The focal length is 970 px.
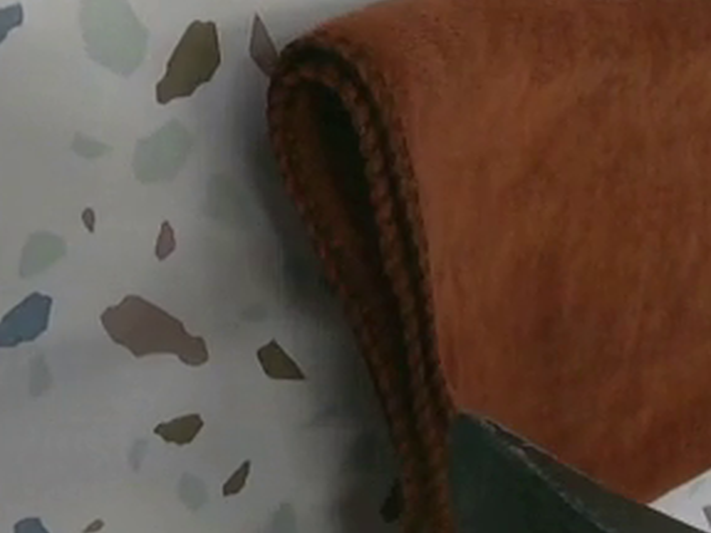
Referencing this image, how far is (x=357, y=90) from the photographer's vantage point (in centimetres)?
20.1

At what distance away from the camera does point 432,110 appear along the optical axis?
21.7 centimetres

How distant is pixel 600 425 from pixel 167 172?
0.603 ft

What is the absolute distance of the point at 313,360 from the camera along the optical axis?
0.250 m

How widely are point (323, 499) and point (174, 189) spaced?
10.3 centimetres

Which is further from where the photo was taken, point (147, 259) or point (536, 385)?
point (536, 385)

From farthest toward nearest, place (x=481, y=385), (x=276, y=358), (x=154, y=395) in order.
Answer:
1. (x=481, y=385)
2. (x=276, y=358)
3. (x=154, y=395)

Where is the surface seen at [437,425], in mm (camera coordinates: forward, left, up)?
(223, -18, -36)

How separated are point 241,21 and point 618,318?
169mm

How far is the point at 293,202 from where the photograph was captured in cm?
21.8

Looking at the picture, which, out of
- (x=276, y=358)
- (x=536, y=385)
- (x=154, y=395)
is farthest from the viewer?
(x=536, y=385)

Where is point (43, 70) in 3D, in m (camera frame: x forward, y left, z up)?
(0.181, 0.060, 0.038)

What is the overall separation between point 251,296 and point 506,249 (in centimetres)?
7.9

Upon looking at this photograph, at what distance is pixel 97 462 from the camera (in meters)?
0.211

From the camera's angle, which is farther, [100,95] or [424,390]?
[424,390]

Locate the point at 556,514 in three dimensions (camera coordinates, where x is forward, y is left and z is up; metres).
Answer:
(0.107, -0.021, -0.027)

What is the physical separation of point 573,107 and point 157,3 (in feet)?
0.412

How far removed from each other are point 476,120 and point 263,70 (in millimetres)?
54

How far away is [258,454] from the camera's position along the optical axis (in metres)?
0.245

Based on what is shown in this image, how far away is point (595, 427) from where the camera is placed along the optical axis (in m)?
0.324

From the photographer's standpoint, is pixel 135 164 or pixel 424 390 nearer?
pixel 135 164

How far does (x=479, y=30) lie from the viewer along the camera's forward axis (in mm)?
231

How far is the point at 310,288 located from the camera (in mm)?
244
